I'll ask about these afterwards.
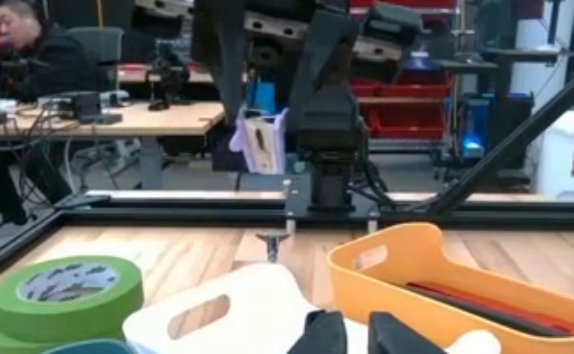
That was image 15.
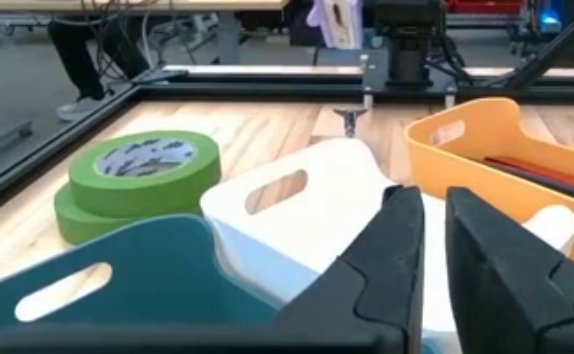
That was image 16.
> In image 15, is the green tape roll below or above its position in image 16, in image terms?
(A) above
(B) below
(B)
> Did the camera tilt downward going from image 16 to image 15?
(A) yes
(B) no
(B)
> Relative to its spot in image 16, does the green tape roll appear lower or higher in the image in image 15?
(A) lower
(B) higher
(A)
